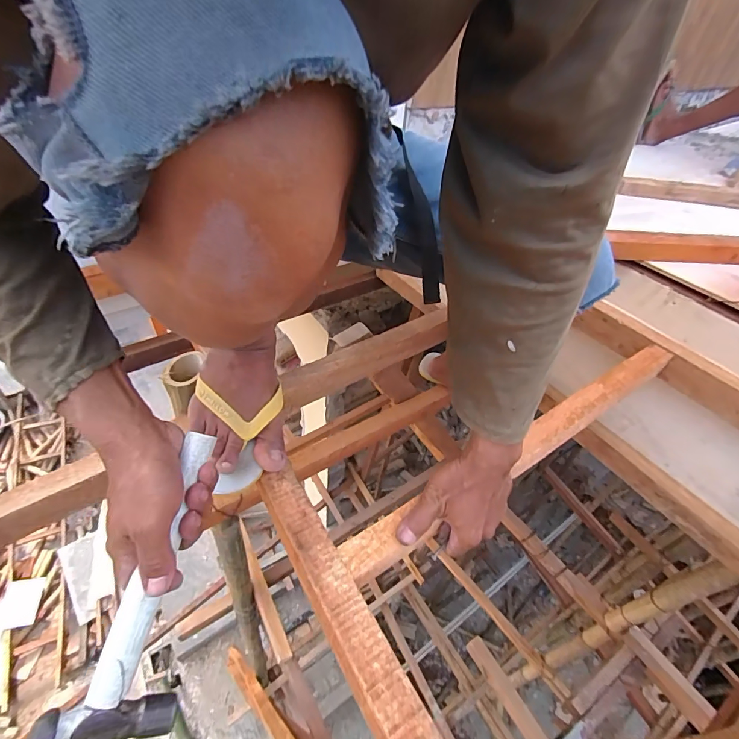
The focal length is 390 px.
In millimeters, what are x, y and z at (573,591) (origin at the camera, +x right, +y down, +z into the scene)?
(796, 864, 1529)

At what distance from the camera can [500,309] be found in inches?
12.48

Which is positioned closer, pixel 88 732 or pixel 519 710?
pixel 88 732

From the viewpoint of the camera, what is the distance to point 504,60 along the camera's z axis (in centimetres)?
21.9

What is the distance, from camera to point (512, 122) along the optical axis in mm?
240

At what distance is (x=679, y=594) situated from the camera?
117.6cm

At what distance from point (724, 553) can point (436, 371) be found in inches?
23.88

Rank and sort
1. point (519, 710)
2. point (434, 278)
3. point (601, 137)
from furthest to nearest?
point (519, 710), point (434, 278), point (601, 137)

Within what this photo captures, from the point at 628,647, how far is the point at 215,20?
73.27 inches

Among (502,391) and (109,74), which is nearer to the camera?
(109,74)

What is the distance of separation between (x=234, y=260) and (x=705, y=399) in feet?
2.44

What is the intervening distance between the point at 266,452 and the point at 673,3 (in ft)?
1.47

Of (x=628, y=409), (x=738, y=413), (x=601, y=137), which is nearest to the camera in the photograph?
(x=601, y=137)

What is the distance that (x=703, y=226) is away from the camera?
1.16m

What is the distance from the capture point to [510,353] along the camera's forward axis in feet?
1.08

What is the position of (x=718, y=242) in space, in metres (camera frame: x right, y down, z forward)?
(0.758, -0.277, 0.852)

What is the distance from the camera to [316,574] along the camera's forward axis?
1.192 ft

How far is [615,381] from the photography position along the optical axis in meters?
0.57

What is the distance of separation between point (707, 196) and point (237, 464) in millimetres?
1615

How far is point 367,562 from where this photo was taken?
0.37m

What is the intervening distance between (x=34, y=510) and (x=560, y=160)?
631 mm

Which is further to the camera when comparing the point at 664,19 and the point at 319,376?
the point at 319,376

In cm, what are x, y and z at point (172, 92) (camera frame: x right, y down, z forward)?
(-5.7, -8.1, 11.4)
